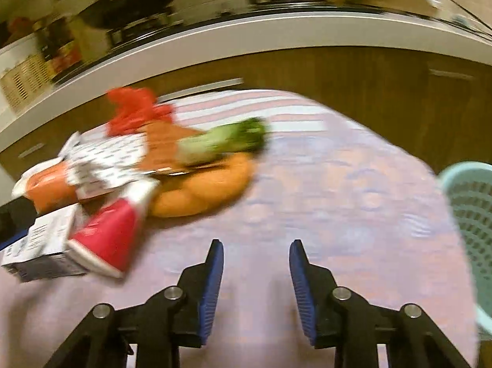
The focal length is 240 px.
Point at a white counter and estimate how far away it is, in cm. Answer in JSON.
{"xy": [298, 30], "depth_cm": 29.8}
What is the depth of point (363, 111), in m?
0.417
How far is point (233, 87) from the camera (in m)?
0.373
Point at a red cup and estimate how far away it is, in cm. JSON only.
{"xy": [110, 237], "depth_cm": 14.6}
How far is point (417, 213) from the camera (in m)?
0.173
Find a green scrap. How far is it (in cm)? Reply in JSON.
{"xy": [224, 139], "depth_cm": 19.8}
